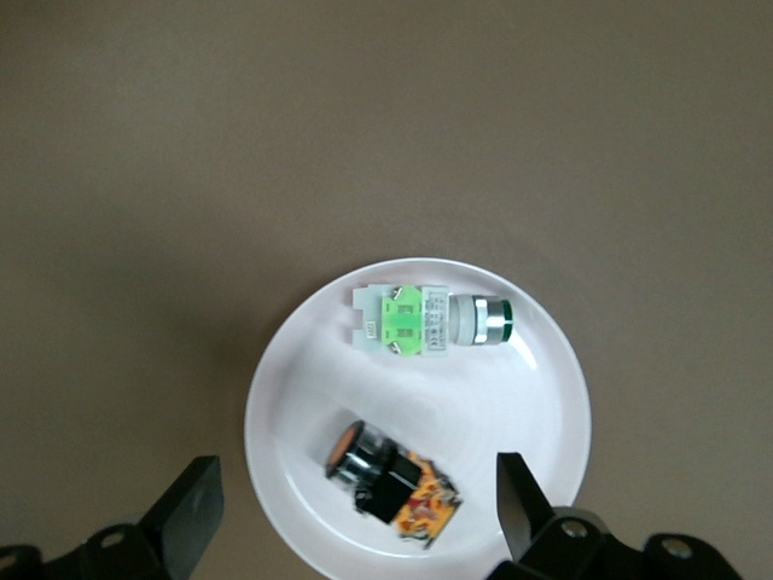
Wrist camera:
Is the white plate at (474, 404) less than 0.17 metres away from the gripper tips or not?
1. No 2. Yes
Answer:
2
